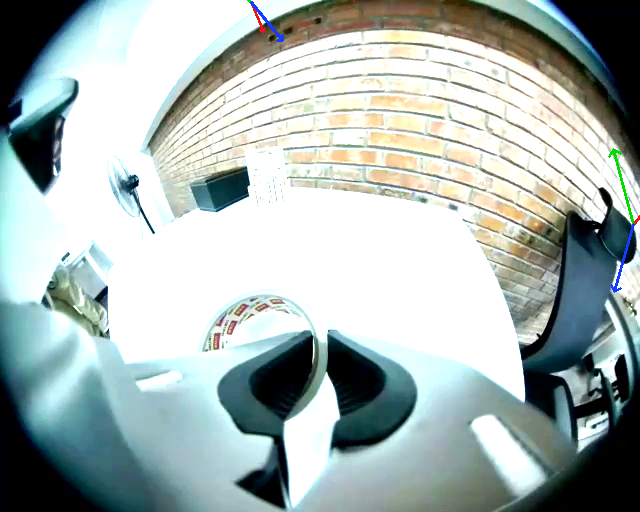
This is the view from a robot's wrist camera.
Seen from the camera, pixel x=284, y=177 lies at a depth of 13.7 in.
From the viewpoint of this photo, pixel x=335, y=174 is 21.2 in away.
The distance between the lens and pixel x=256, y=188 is 13.6 in.
